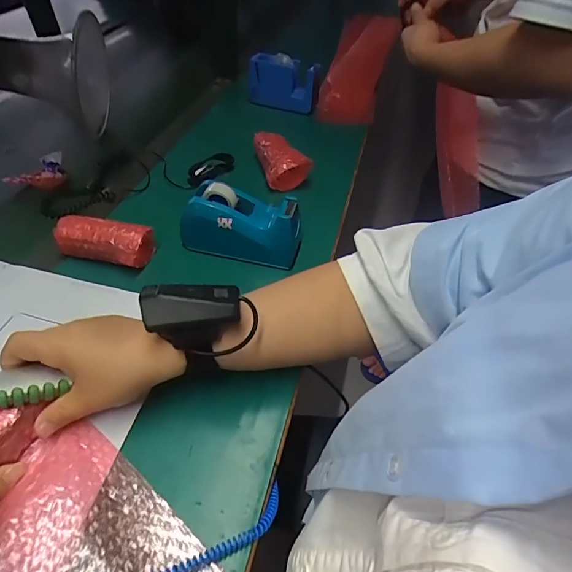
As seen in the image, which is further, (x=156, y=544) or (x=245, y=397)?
(x=245, y=397)

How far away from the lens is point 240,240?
0.451m

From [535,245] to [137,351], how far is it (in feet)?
0.918

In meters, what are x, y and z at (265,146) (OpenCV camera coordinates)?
(-0.031, -0.212, 0.585)

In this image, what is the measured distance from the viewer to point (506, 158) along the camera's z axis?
1.871ft

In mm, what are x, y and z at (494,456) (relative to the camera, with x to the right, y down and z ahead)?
(85, 70, 158)

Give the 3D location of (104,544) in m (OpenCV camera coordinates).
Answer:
(-0.124, 0.177, 0.264)

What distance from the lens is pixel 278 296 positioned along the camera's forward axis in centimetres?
33.2

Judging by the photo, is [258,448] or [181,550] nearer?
[181,550]

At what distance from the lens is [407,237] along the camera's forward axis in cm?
34.6

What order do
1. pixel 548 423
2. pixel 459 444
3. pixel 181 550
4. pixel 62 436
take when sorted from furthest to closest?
pixel 62 436 > pixel 181 550 > pixel 459 444 > pixel 548 423

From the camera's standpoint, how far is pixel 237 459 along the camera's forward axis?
1.043 feet

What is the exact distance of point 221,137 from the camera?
0.734 metres

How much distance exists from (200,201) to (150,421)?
0.237 m

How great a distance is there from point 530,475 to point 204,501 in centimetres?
23.8

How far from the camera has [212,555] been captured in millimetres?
269

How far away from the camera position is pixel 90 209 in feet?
1.740

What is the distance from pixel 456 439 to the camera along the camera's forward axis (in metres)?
0.175

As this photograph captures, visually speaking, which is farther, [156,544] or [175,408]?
[175,408]

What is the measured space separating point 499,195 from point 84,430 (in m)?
0.632

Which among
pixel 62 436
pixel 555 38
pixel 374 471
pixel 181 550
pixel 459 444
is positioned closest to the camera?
pixel 459 444

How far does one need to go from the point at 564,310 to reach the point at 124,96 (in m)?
1.128

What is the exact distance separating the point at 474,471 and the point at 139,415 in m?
0.271
